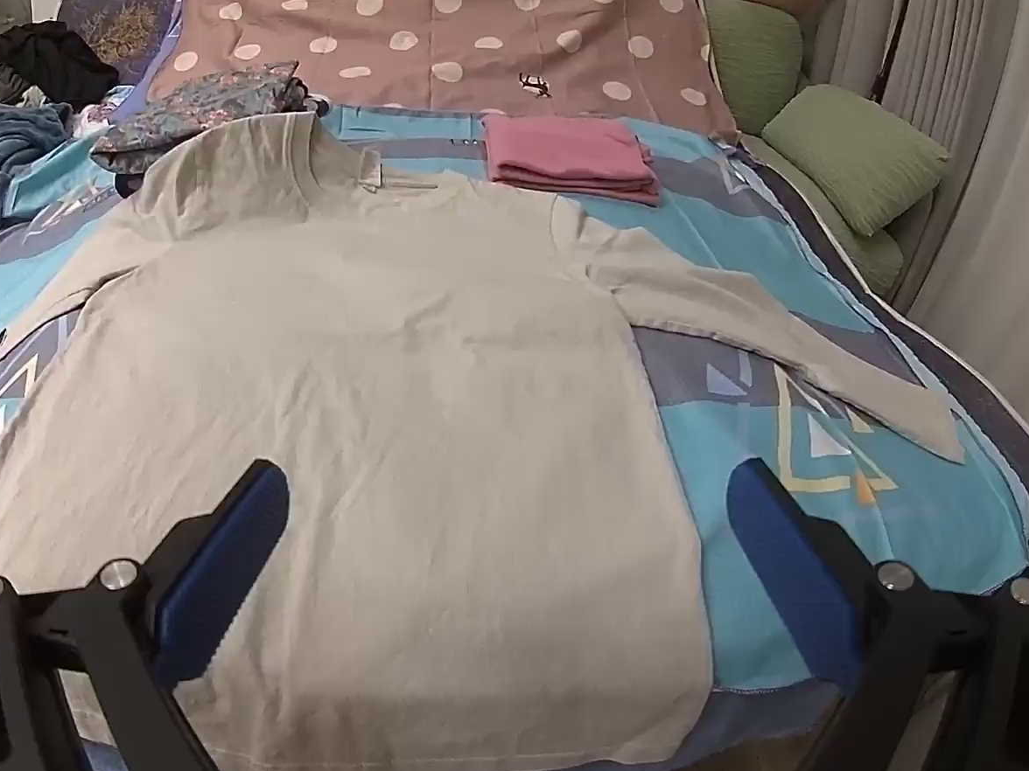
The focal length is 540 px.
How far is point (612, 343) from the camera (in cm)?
37.2
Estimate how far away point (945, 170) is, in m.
0.846
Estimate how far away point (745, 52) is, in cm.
124.6
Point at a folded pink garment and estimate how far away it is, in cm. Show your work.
Position in the image: (567, 159)
Opposite edges: (483, 143), (650, 165)
Size in the image = sqrt((650 - 483)^2 + (165 - 143)^2) = 168 px
True size: about 19.8 cm
Distance from the camera = focal length * true size / size in the image = 540 * 19.8 / 168 = 63.6 cm
